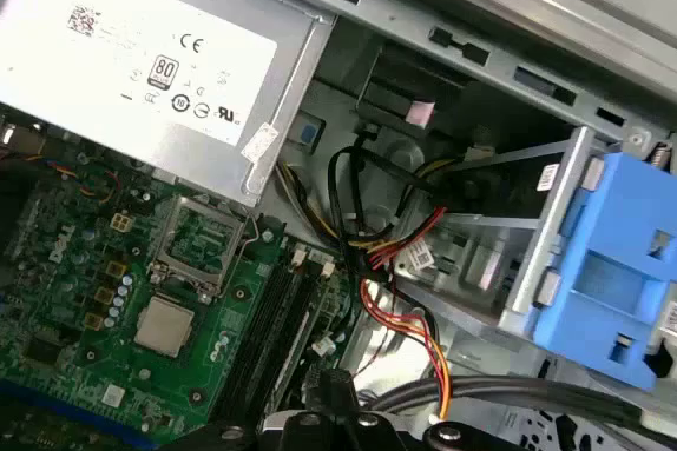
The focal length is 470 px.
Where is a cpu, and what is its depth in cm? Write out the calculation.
Location: (163, 324)
Opposite edges: (139, 314), (189, 336)
Size in the image = √((189 − 139)² + (336 − 314)²) = 55 px
True size ≈ 3.5 cm
Depth = focal length × true size ÷ size in the image = 470 × 3.5 ÷ 55 = 29.9 cm
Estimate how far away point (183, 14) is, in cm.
19.2
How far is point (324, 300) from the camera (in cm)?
31.4
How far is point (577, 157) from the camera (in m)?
0.181
